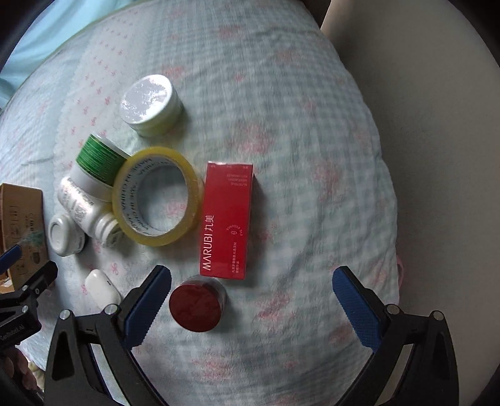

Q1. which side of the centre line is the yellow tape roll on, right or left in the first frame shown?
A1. left

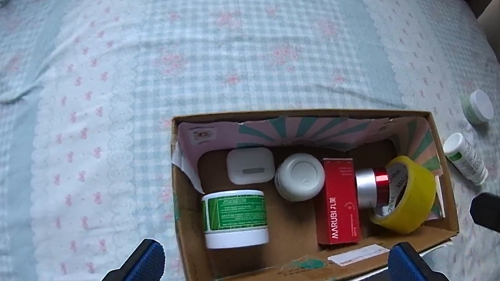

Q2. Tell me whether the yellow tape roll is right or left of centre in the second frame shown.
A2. right

